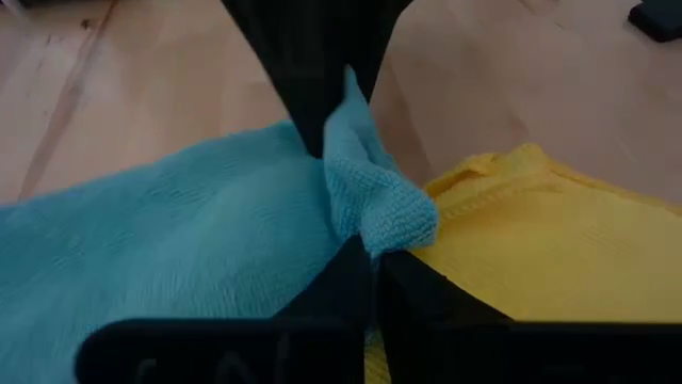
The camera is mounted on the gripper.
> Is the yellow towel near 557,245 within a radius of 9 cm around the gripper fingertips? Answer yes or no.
yes
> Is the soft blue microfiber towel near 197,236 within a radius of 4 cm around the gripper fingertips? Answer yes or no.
no
